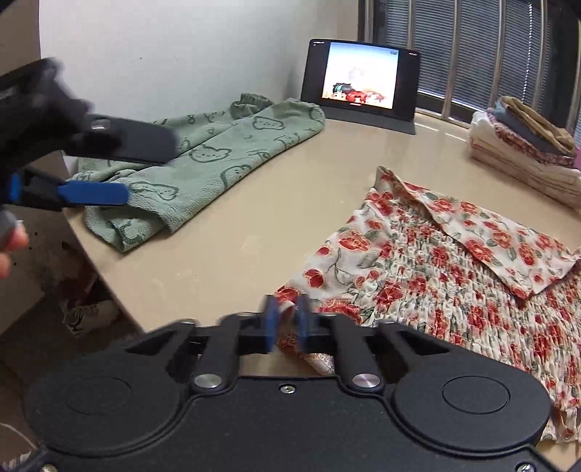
* **deeper object, point 498,313 vs point 459,235:** Point 459,235
* **deeper object, point 124,429 vs point 454,299:** Point 454,299
* **deeper object, point 144,270 vs point 487,79:** Point 487,79
* **Distance (point 144,270, point 124,429):** 18.3 cm
* **point 326,253 depth estimate:** 20.0 cm
